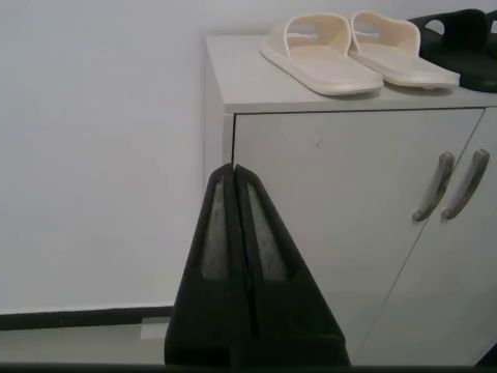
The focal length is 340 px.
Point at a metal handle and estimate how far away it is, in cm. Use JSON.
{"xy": [481, 155], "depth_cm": 38.2}
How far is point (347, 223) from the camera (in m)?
0.435
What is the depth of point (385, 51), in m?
0.410
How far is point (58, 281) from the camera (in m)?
0.890
